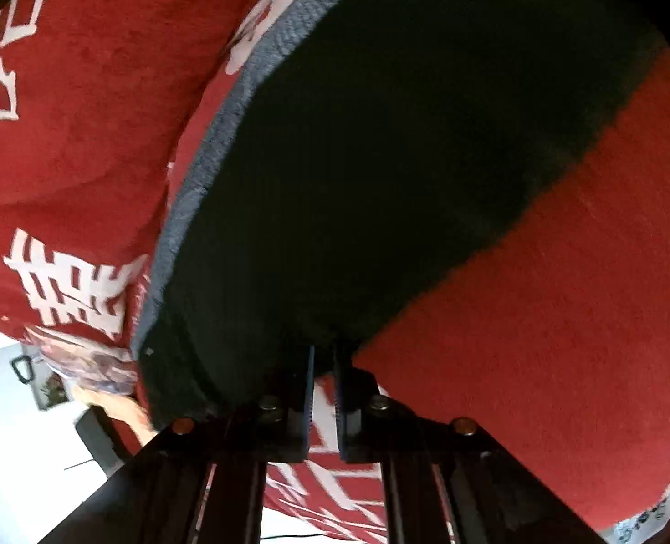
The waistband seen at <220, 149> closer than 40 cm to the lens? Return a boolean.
True
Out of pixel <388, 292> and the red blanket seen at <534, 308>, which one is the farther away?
pixel <388, 292>
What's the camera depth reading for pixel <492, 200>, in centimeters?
8.3
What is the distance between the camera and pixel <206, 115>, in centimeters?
22.4
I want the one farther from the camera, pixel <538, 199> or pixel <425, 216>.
pixel <425, 216>
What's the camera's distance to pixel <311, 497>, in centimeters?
17.6
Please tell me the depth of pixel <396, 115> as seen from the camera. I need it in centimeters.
9.6
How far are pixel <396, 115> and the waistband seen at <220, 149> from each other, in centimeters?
11.9
